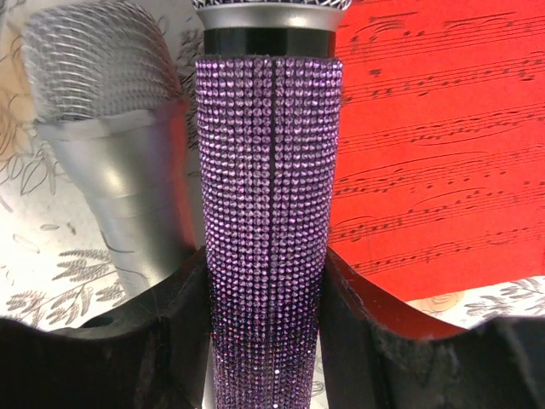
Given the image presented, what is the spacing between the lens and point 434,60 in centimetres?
16.0

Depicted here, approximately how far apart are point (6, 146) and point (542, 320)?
177 mm

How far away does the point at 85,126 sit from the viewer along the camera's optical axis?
107 millimetres

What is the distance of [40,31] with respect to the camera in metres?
0.104

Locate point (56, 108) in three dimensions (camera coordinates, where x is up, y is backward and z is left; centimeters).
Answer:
(2.8, -10.6, 6.3)

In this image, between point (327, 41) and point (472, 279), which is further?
point (472, 279)

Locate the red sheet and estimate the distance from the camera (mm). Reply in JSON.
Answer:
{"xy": [482, 128], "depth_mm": 174}

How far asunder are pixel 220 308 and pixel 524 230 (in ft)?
0.562

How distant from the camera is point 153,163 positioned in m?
0.120

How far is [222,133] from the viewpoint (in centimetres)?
9.3

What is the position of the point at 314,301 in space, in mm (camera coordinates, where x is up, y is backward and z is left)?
(-30, -115, -13)

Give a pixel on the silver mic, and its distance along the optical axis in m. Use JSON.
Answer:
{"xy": [103, 111], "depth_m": 0.107}

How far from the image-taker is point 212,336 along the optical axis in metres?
0.122

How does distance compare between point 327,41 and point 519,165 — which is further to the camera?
point 519,165

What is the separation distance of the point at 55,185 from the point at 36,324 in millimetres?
73

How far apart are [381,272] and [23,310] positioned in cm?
17.7

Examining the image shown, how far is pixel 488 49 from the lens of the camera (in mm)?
162

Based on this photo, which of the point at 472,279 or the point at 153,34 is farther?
the point at 472,279

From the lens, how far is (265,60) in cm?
8.4
